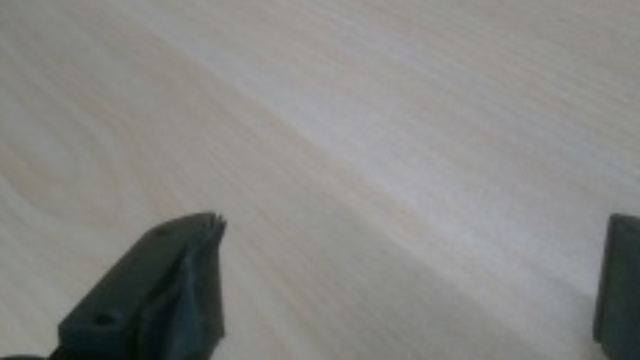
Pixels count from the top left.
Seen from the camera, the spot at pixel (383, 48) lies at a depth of 6 in.
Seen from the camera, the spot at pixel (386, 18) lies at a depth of 7 in.
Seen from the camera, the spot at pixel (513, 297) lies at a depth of 5 in.
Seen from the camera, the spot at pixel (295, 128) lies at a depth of 6 in.
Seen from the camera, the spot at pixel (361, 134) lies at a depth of 6 in.
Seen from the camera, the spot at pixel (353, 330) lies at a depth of 5 in.
